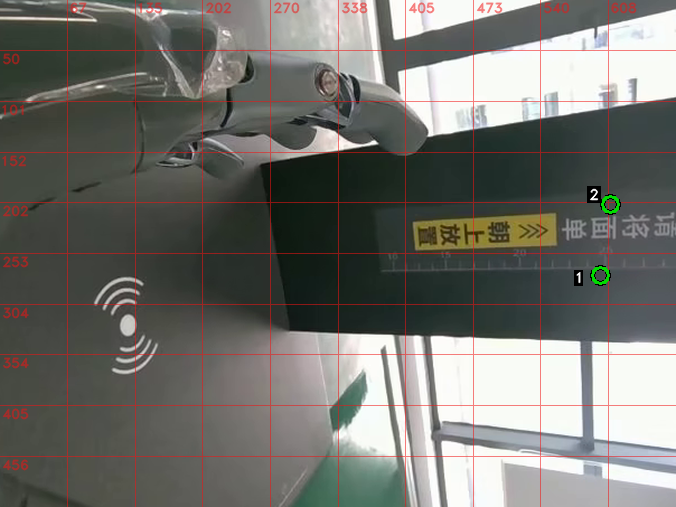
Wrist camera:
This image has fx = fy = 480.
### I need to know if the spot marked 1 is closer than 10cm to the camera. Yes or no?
No.

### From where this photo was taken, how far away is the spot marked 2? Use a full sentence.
As far as I can tell, the spot marked 2 is 28.8cm from the camera.

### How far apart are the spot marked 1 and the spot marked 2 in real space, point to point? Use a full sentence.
The direct distance between the spot marked 1 and the spot marked 2 works out to 4.3cm.

